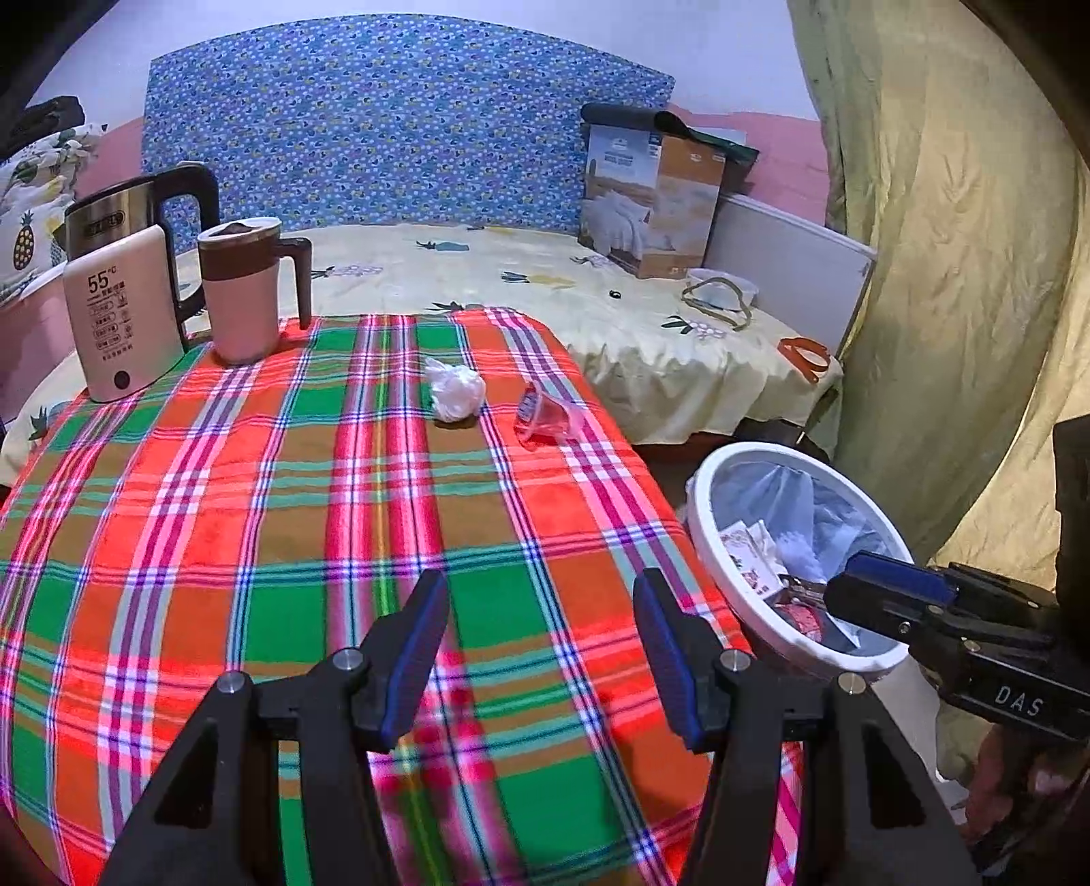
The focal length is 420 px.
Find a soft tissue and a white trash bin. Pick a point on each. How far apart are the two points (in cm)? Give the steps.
Soft tissue: pixel (456, 386), depth ≈ 29.2 cm
White trash bin: pixel (864, 660), depth ≈ 18.7 cm
Gap in the image plane ≈ 32.3 cm
Depth gap = 29.2 − 18.7 = 10.5 cm
Distance = √(gap in the image plane² + depth gap²) = √(32.3² + 10.5²) = 34.0 cm
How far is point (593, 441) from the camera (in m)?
0.32
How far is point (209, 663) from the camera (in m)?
0.14
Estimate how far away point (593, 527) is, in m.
0.25
